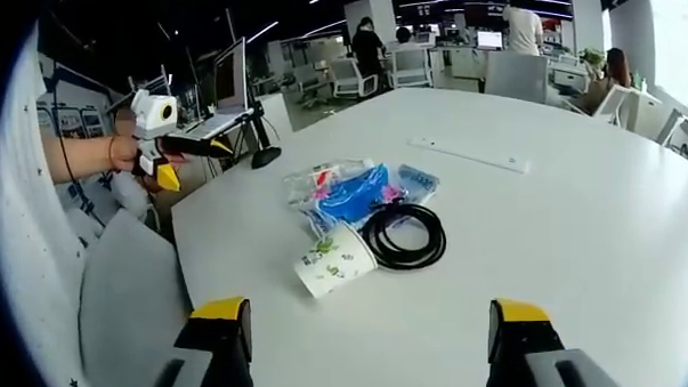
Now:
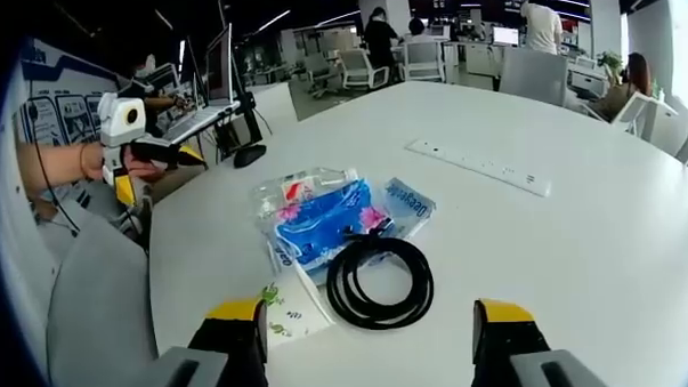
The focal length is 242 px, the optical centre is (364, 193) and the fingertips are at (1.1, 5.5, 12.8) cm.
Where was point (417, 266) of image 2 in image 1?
[431, 222]
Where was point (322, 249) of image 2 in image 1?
[353, 219]
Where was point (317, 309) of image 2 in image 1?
[366, 251]
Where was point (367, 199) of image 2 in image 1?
[386, 178]
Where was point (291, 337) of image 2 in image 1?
[344, 278]
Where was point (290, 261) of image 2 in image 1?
[329, 229]
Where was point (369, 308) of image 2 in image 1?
[399, 255]
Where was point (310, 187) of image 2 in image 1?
[337, 174]
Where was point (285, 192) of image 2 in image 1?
[316, 179]
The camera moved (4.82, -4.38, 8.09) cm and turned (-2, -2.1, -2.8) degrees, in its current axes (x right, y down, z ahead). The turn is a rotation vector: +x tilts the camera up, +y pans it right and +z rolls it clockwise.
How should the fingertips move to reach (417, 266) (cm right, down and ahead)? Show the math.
In image 1: (431, 222)
Lens distortion: small
With the camera's turn undone = (431, 222) rotated by (2, 2.1, 2.8) degrees = (439, 217)
Parallax in y = 217 − 266 = -49 px
Pixels from centre = 217 − 193 = 24 px
Depth = (focal length × move down − pixels from centre × move ahead) / parallax = (242 × (-4.38) − 24 × 8.09) / (-49) = (-1059.96 − 194.16) / (-49) = -1254.12 / (-49) = 25.6 cm
Right of the camera ≈ 6.0 cm
Down from the camera ≈ 8.1 cm
Offset = (right, down, depth) − fingertips = (6.0, 8.1, 25.6) − (1.1, 5.5, 12.8) = (4.9, 2.6, 12.8) cm
Between the fingers? no
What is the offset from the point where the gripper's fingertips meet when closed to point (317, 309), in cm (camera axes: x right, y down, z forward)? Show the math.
In image 1: (366, 251)
Lens distortion: too large to triangulate
Estimated depth ≈ 18.5 cm
Right of the camera ≈ -3.9 cm
Down from the camera ≈ 9.9 cm
Offset = (right, down, depth) − fingertips = (-3.9, 9.9, 18.5) − (1.1, 5.5, 12.8) = (-5.0, 4.4, 5.7) cm
Between the fingers? no
